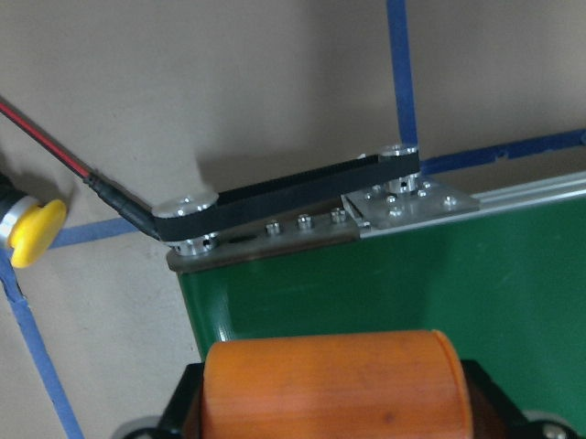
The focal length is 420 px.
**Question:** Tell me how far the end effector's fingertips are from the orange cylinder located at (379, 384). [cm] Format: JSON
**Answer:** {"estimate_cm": 3.6}

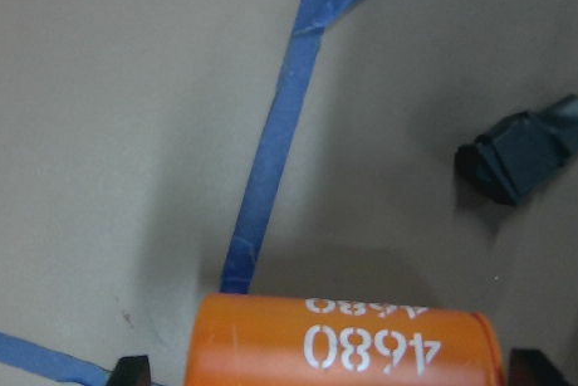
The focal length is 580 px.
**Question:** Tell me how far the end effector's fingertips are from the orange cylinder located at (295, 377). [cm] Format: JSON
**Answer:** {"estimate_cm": 2.2}

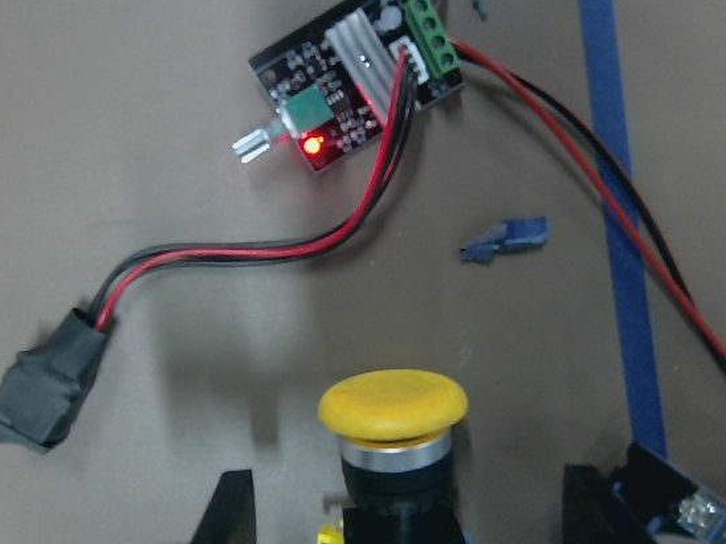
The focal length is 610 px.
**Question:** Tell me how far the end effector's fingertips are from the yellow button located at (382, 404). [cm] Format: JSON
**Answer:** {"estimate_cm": 2.7}

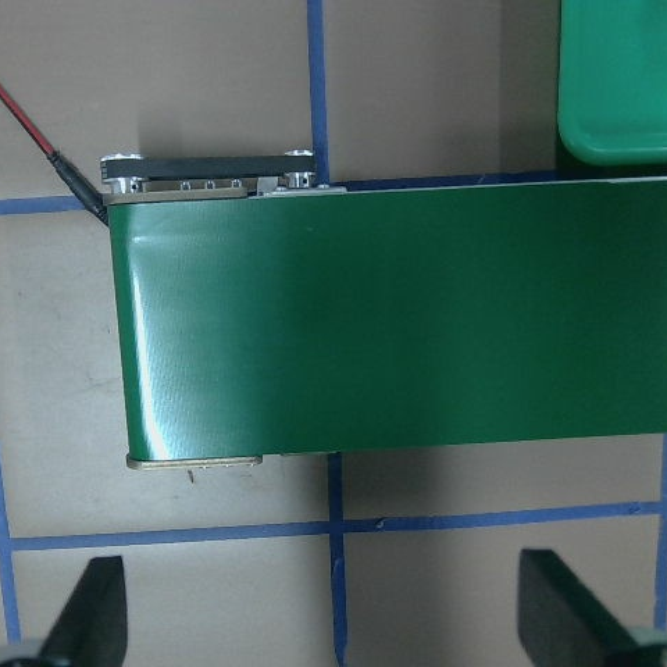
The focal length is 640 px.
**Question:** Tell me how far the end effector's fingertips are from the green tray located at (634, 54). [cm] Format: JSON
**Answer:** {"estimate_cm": 41.1}

